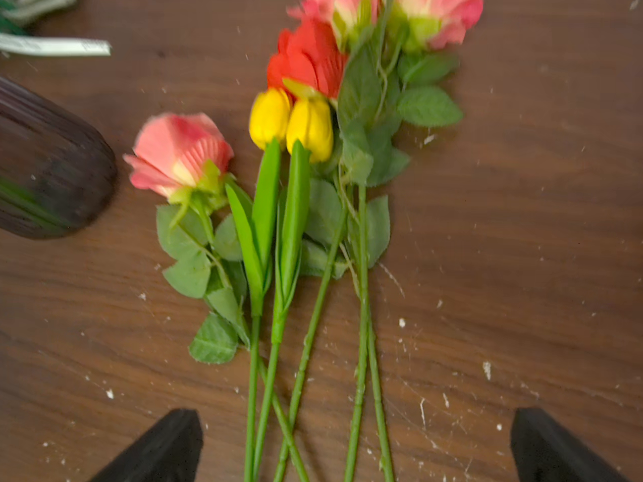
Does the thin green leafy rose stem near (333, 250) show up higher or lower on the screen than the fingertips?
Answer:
Higher
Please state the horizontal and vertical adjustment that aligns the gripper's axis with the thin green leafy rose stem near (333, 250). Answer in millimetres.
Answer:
Left 2mm, down 31mm
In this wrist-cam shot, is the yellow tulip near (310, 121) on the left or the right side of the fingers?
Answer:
Left
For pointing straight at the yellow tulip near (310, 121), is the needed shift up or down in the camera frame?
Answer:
Up
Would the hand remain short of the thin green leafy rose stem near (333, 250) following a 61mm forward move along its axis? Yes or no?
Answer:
Yes
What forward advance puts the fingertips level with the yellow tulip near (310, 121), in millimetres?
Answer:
192mm
